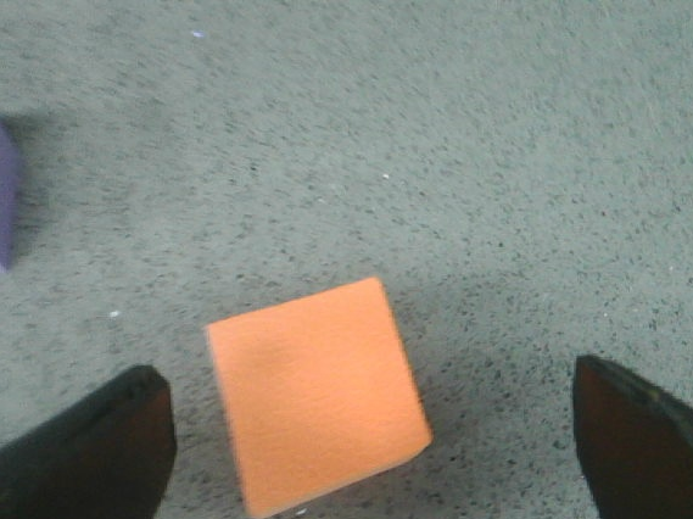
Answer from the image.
Lateral avoidance of the orange cube at pixel (324, 411): which direction should the gripper move?
=> Right.
Is the gripper's fingertip position past the orange cube at pixel (324, 411) after moving 8 centimeters forward?
=> Yes.
